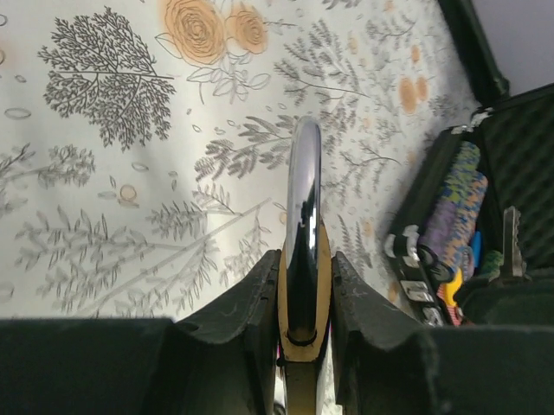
### Say the depth of the spot at pixel [444, 197]. (Unit: cm)
~36.7 cm.

### the camera and the spot at pixel [164, 156] less than 37 cm apart?
Yes.

### Depth reading at the spot at pixel [88, 239] (cm)?
~17.3 cm.

### The spot at pixel [29, 156] — depth (cm)?
~15.8 cm.

### How far away from the viewer does the spot at pixel [522, 317] sit (cm)?
~13.6 cm.

### What's the distance to the spot at pixel [49, 307] from the camera position (cm)?
~16.2 cm.

### What's the as-the-crow-flies distance from the spot at pixel [444, 197] to the spot at pixel [49, 307] (cm)?
~33.9 cm.

